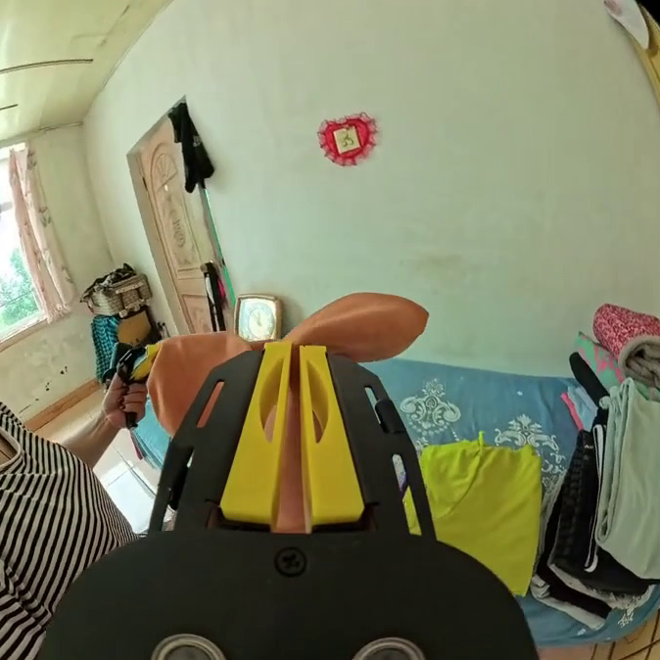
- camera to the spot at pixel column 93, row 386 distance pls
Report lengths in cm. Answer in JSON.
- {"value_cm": 258.6}
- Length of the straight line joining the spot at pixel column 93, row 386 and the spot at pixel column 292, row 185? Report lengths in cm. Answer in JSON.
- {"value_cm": 337.6}
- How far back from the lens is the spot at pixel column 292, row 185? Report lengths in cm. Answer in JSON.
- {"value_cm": 132.3}
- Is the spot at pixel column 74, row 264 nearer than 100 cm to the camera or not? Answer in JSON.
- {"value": false}
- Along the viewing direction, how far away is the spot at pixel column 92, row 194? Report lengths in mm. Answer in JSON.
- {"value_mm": 2346}
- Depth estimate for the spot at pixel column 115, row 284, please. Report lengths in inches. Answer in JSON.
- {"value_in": 83.5}
